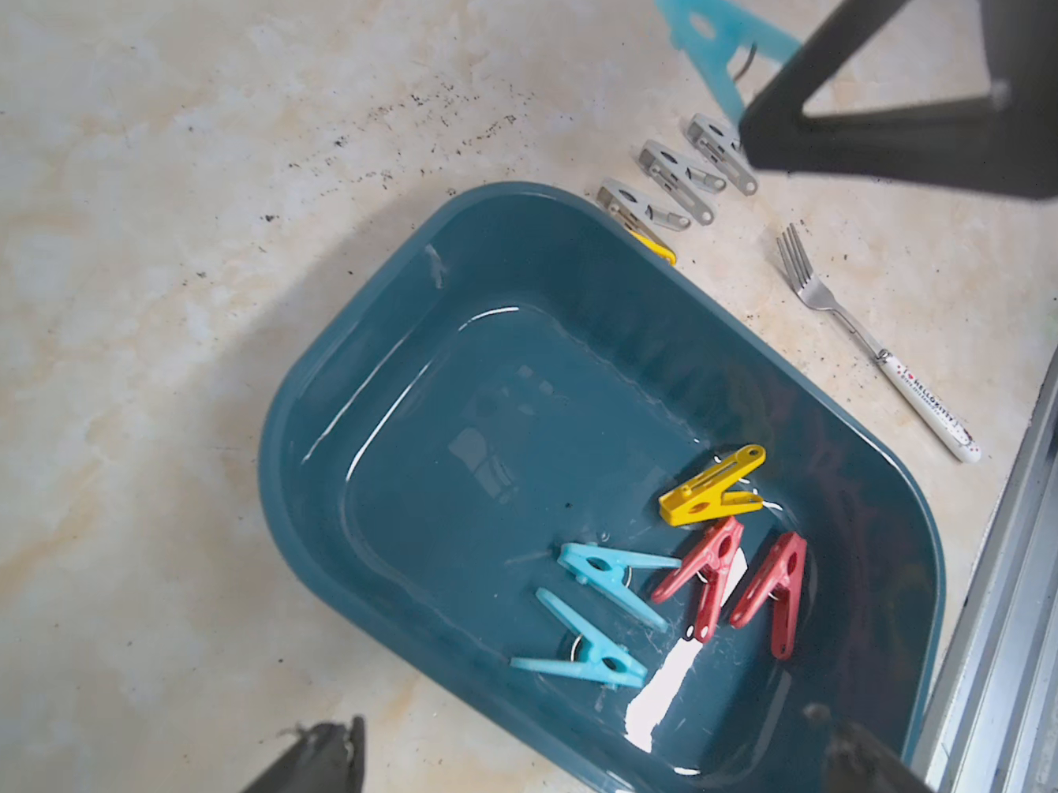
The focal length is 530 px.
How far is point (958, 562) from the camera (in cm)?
30.9
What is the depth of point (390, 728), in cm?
19.5
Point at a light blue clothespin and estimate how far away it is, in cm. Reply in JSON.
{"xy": [601, 663], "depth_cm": 21.2}
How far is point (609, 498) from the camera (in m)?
0.242
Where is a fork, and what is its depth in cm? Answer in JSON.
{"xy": [806, 282], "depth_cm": 32.4}
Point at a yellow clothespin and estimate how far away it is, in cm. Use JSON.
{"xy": [701, 499], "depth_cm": 24.4}
